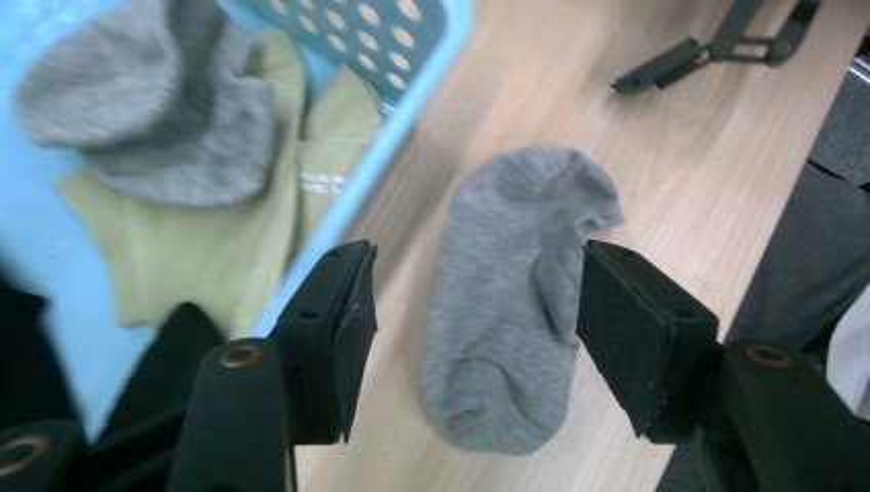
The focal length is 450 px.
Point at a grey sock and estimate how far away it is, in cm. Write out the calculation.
Position in the image: (536, 199)
Edges: (468, 447), (555, 147)
Size in the image = √((555 - 468)² + (447 - 147)²) = 312 px
True size ≈ 13.7 cm
Distance from the camera = focal length × true size / size in the image = 450 × 13.7 / 312 = 19.8 cm
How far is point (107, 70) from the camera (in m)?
0.173
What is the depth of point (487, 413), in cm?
19.0
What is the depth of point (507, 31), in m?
0.228
